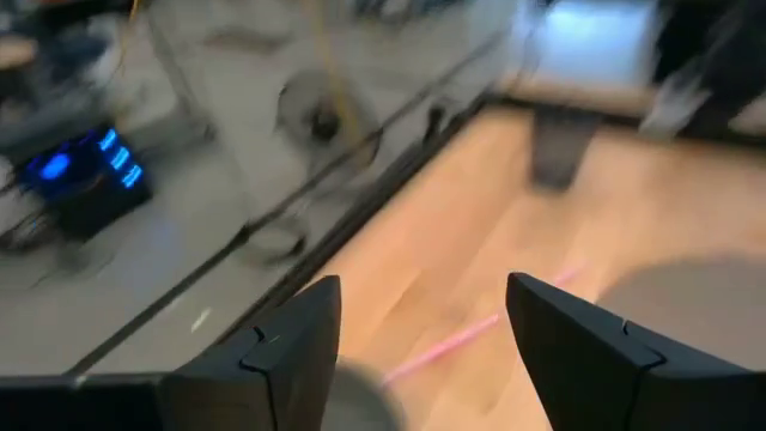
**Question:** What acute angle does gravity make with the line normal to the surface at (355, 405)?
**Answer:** 1°

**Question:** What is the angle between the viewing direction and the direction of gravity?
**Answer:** 48°

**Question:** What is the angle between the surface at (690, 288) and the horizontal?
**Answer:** 1°

